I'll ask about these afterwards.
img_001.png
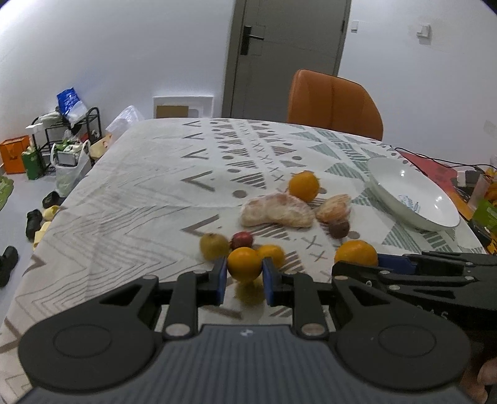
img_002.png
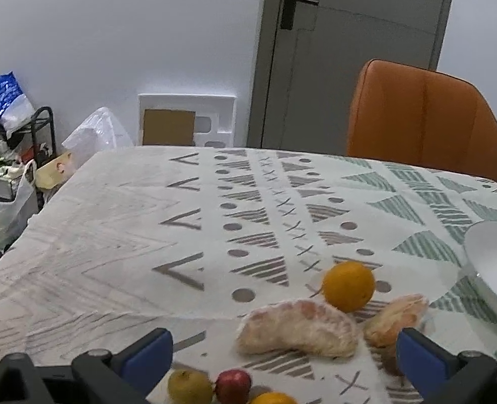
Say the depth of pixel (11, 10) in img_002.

Around 143.7 centimetres.

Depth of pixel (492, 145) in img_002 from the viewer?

Close to 82.0 centimetres.

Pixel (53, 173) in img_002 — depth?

160.7 centimetres from the camera.

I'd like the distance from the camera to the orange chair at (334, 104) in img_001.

About 84.6 centimetres.

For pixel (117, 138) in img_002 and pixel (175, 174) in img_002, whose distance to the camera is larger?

That would be pixel (117, 138) in img_002.

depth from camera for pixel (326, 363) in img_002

It's 24.3 centimetres away.

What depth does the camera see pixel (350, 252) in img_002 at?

35.7 centimetres or so.

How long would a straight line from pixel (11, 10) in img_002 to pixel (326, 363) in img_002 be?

About 207.2 centimetres apart.

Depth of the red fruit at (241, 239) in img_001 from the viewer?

I'd estimate 21.4 centimetres.

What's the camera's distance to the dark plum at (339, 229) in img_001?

It's roughly 25.2 centimetres from the lens.

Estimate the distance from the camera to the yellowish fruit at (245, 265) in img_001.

Its depth is about 14.7 centimetres.

